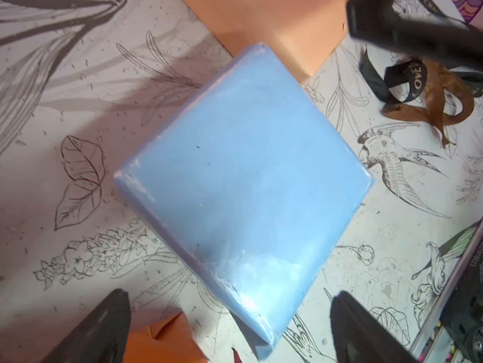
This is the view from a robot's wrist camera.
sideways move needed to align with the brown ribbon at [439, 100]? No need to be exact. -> Right by 264 mm.
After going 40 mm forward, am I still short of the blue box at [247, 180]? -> Yes.
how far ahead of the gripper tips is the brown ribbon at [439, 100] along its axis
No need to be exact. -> 262 mm.
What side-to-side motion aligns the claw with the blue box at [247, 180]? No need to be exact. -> Right by 9 mm.
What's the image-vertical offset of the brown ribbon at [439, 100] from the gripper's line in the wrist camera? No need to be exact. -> Up by 2 mm.
